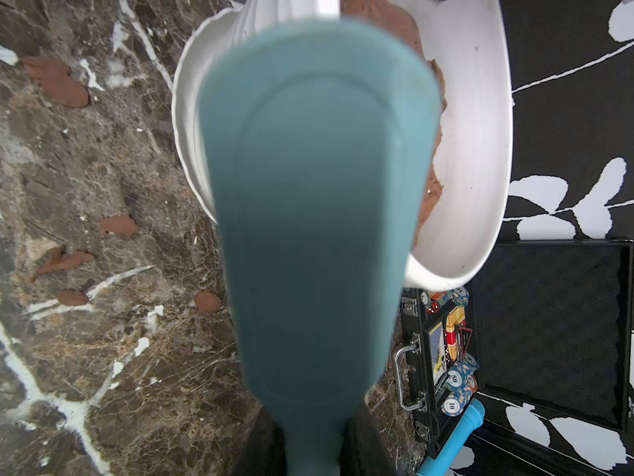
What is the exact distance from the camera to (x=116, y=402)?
185 millimetres

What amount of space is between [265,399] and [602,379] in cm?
64.0

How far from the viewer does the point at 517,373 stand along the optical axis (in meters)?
0.532

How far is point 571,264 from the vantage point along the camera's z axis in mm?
441

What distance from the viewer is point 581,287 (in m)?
0.439

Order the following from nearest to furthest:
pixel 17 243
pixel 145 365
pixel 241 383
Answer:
pixel 17 243 → pixel 145 365 → pixel 241 383

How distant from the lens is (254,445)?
0.214 feet

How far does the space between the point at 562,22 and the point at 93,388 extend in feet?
2.258

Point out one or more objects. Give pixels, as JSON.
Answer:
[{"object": "teal scrubber", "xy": [316, 206]}]

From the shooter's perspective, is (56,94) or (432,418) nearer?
(56,94)

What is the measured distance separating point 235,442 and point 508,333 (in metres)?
0.532

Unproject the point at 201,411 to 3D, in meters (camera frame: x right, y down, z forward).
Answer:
(-0.100, 0.140, 0.224)

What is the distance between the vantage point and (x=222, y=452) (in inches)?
9.29

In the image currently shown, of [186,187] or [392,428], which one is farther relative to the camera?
[392,428]

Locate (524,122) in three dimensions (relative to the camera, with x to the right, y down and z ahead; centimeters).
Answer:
(35.3, -18.3, 46.7)

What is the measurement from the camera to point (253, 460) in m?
0.060

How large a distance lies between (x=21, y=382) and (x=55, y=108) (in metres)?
0.159

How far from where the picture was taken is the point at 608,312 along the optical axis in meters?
0.424
